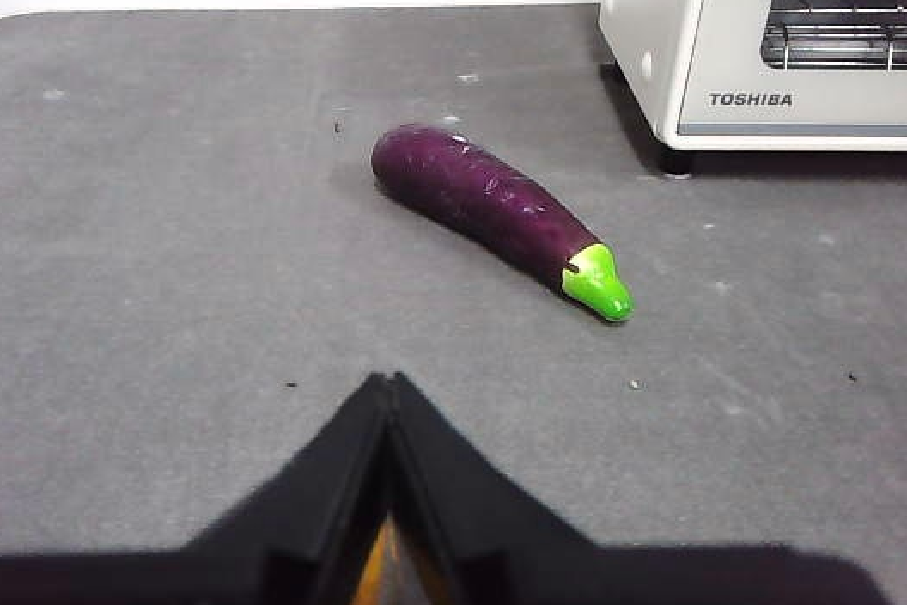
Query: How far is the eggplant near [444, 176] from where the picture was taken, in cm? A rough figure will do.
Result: Close to 38 cm.
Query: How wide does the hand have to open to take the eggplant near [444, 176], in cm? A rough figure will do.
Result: I'd put it at 4 cm.
